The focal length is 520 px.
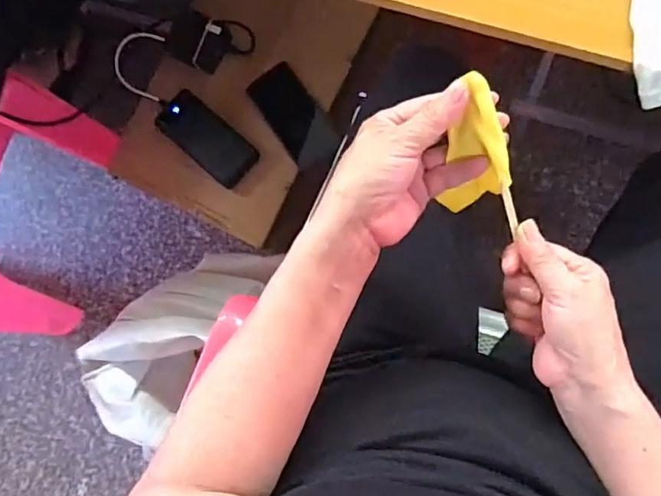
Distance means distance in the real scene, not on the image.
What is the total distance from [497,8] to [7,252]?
1.007 metres

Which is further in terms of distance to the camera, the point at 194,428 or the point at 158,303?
the point at 158,303

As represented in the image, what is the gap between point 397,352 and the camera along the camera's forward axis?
0.432m

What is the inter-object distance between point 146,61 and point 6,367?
0.637 m

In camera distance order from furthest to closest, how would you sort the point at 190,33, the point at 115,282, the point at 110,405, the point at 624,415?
the point at 115,282 → the point at 190,33 → the point at 110,405 → the point at 624,415

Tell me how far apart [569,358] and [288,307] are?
0.623ft

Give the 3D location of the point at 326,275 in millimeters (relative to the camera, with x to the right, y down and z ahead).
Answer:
(-2, 19, 345)

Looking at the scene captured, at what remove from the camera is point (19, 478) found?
3.212ft

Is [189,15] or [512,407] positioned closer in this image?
[512,407]

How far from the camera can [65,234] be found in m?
1.048

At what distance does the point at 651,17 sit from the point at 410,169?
0.778ft

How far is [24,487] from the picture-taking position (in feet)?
3.209

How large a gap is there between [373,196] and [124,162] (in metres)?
0.625

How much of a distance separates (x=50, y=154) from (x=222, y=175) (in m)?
0.472

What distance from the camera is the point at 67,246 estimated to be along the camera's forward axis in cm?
104.0

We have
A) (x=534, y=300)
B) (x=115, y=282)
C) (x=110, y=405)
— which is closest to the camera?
(x=534, y=300)

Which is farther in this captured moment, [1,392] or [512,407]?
[1,392]

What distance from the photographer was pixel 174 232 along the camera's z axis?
1.003 meters

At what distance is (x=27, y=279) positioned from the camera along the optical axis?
103.2cm

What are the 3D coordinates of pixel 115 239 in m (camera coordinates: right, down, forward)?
(-0.403, -0.013, 1.013)

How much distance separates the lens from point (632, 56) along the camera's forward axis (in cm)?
40.1

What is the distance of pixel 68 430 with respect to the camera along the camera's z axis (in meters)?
0.980

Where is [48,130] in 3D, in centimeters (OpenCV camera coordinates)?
(-40.2, -16.7, 78.4)
